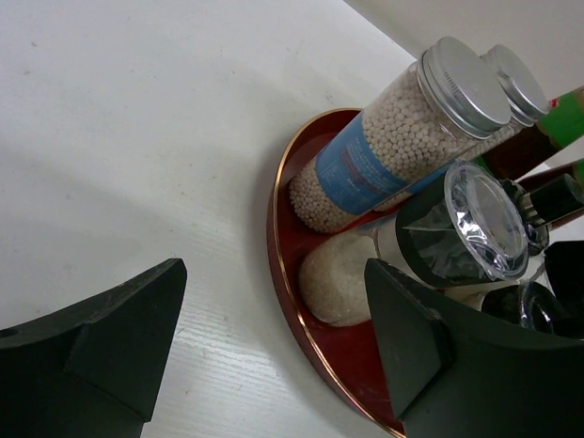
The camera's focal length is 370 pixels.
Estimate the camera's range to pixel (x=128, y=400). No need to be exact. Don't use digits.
Ten centimetres
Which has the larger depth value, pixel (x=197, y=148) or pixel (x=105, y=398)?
Pixel (x=197, y=148)
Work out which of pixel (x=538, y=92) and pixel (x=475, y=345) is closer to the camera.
Pixel (x=475, y=345)
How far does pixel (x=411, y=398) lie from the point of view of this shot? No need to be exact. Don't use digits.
Nine centimetres
